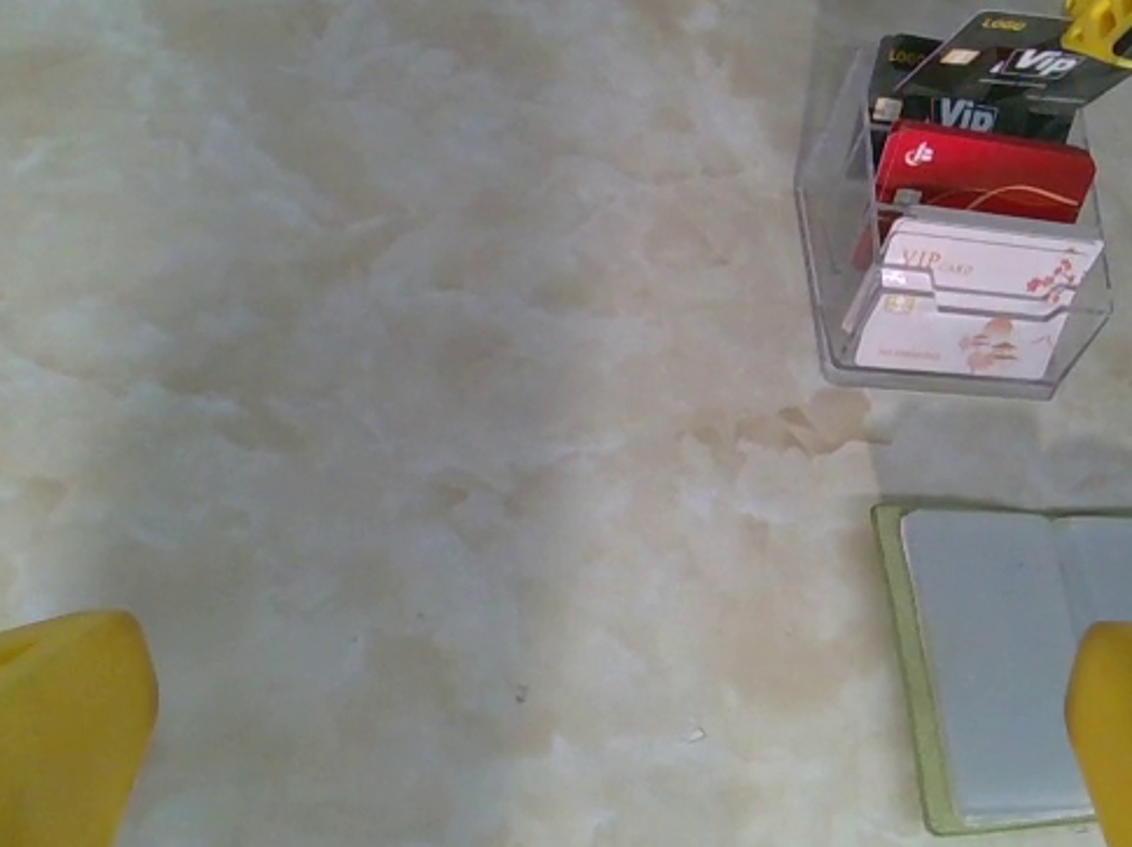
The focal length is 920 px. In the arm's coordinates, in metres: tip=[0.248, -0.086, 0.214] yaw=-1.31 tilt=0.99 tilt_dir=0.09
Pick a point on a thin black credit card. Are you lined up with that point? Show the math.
Thin black credit card: pixel (993, 54)
Where the gripper would land, going straight down: (423, 778)
Gap right in the image ≈ 0.166 m
Gap up in the image ≈ 0.230 m
Image right, in the arm's axes = (cos(yaw), sin(yaw)) = (cos(-1.31), sin(-1.31)) = (0.258, -0.966)
Image up, in the arm's axes = (-sin(yaw), cos(yaw)) = (0.966, 0.258)
Move = gap right × image right + gap up × image up = 0.166 × (0.258, -0.966) + 0.230 × (0.966, 0.258) = (0.265, -0.101) m
Target = tip + move = (0.248, -0.086) + (0.265, -0.101) = (0.513, -0.187) m
Length of the move = √(0.265² + (-0.101)²) = 0.284 m
Lined up (within 0.02 m)? 0.284 ≥ 0.02, so no
